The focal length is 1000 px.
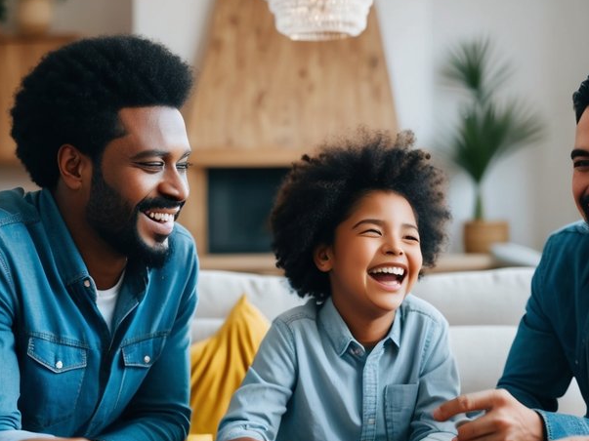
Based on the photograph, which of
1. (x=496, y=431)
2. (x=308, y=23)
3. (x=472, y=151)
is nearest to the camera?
(x=496, y=431)

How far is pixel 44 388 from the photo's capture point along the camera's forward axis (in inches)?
70.6

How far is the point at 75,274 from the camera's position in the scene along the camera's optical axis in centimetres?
183

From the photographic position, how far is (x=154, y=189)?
1.89 metres

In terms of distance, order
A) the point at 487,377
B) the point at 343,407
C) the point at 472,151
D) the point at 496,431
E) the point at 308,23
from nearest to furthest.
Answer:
the point at 496,431 → the point at 343,407 → the point at 487,377 → the point at 308,23 → the point at 472,151

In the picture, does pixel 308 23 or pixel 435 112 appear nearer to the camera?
pixel 308 23

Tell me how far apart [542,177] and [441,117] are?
2.75ft

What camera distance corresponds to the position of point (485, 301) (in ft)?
9.84

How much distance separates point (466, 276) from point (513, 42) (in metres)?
4.31

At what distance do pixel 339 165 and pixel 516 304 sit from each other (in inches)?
48.7

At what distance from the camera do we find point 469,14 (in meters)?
7.06

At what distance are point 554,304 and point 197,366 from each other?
982mm

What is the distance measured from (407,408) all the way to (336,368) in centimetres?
15

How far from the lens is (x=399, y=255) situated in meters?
1.81

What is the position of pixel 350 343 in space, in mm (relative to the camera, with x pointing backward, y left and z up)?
(-1794, -101, -224)

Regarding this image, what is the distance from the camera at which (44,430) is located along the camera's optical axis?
1.83 metres

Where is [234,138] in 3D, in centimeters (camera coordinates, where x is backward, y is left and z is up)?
(-667, 39, 55)

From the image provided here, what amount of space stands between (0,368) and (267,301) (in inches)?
54.0

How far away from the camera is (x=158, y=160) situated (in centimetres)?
190

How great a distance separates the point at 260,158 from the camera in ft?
21.7

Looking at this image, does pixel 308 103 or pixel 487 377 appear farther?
pixel 308 103

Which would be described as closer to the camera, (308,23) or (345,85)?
(308,23)

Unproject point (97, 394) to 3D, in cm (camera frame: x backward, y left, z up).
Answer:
(-185, 37, -32)
